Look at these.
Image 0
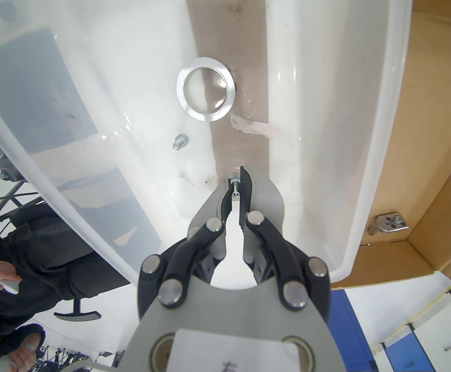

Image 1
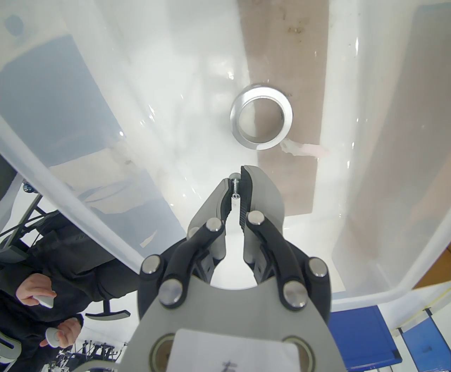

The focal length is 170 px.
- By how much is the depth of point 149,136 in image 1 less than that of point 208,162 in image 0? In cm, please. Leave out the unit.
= 3.9
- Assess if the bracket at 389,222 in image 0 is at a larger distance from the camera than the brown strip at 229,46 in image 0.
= yes
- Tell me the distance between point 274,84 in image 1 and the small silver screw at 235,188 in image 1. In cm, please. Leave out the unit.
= 8.7
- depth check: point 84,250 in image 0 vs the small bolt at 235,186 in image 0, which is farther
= point 84,250 in image 0
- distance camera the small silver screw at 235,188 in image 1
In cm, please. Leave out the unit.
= 12.5
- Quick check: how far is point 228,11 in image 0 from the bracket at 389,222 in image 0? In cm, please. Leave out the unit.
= 31.8
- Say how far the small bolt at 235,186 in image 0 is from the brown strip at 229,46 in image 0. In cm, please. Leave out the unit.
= 11.5
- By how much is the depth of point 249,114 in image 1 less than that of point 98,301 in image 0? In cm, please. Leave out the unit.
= 171.6
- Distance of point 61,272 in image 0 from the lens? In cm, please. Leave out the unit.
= 60.9
